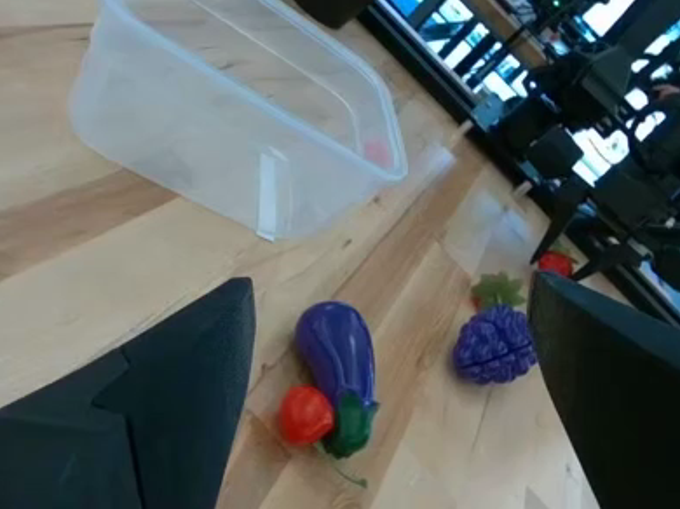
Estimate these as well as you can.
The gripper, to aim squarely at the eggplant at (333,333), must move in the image down.
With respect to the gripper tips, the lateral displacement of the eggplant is 1.2cm to the left.
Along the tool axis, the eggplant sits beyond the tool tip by 14.4cm.
